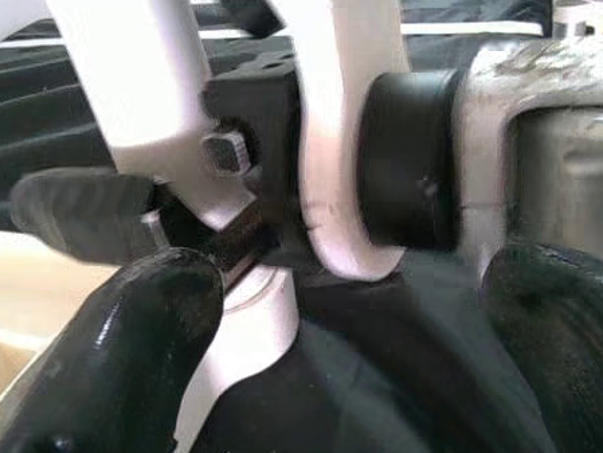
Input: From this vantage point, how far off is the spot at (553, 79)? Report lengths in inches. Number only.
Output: 3.8
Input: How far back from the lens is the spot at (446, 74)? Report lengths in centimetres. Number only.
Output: 11.4
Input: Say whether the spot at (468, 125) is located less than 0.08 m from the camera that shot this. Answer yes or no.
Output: no
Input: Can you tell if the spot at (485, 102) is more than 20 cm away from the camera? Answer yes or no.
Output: no
